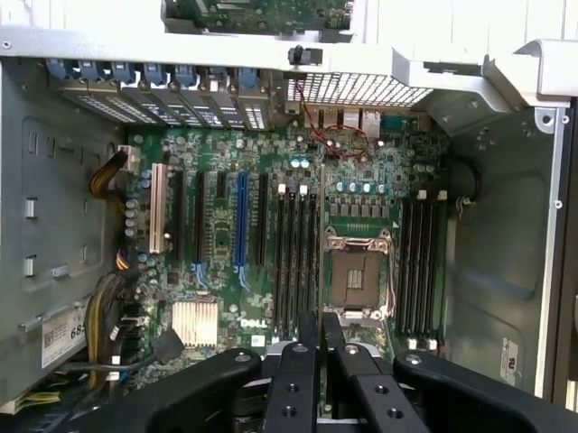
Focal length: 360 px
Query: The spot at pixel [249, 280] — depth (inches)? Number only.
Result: 14.1
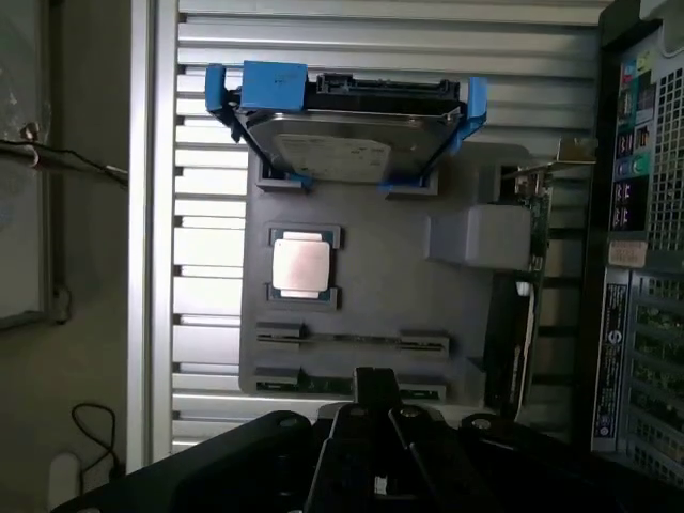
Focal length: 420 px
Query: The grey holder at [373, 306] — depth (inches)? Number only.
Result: 13.0
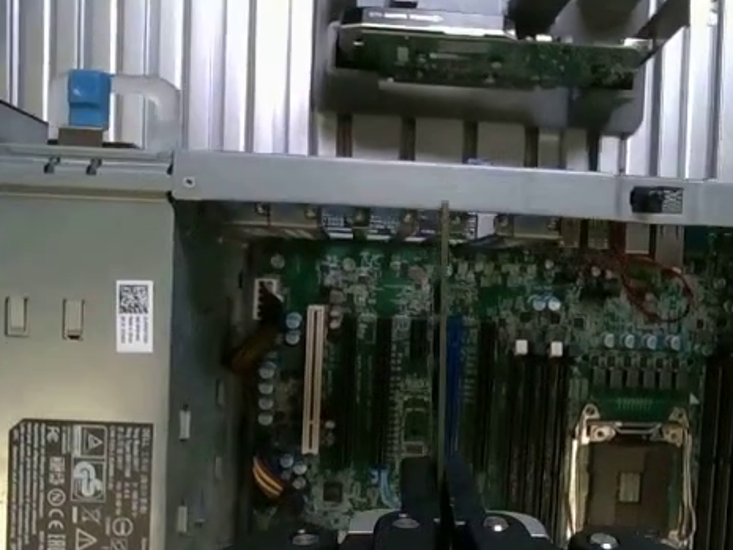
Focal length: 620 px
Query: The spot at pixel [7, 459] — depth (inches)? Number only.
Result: 8.7
